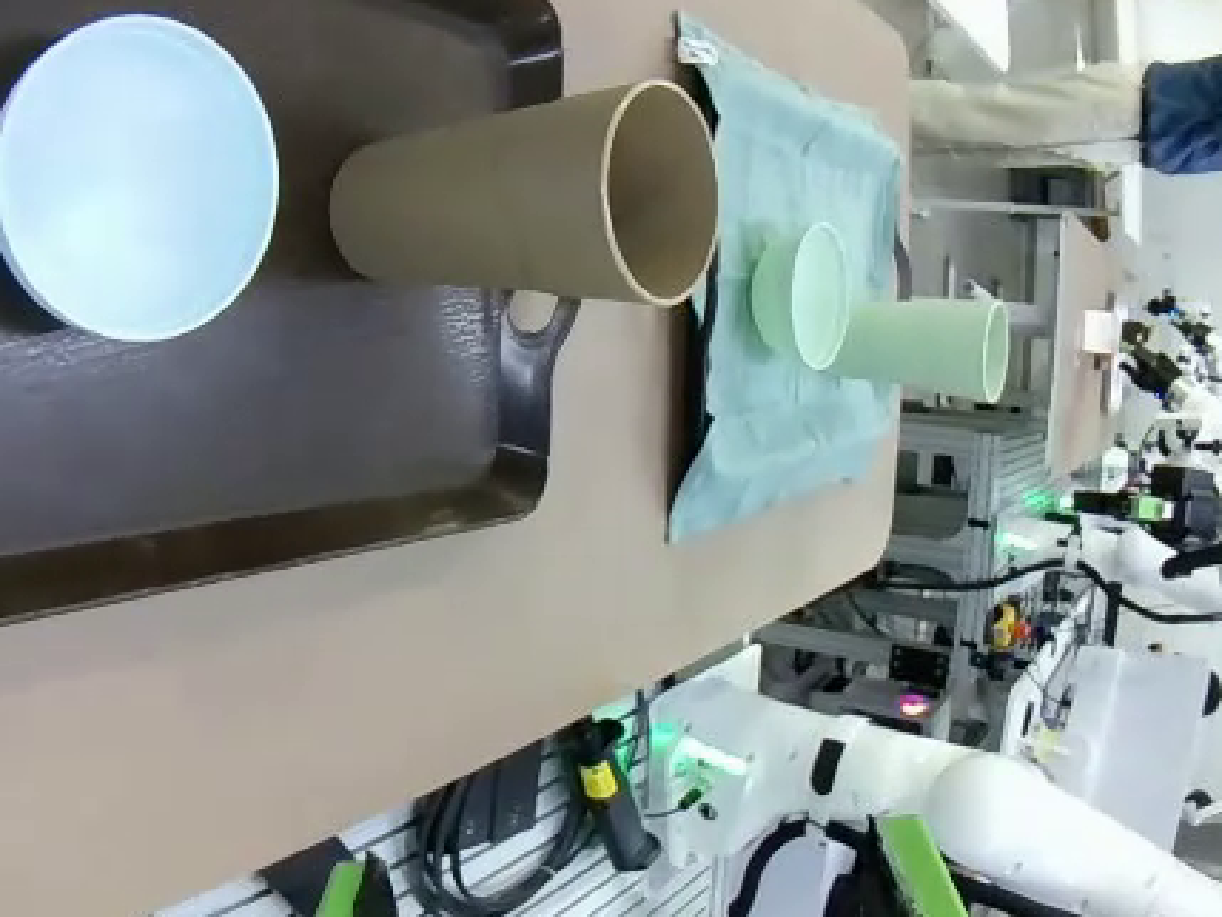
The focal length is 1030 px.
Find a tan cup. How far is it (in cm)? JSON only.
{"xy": [585, 195], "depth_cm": 37.1}
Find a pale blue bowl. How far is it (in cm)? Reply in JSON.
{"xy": [135, 149], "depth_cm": 34.1}
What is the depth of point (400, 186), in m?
0.429
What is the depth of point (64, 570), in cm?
38.7
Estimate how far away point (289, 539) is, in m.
0.490
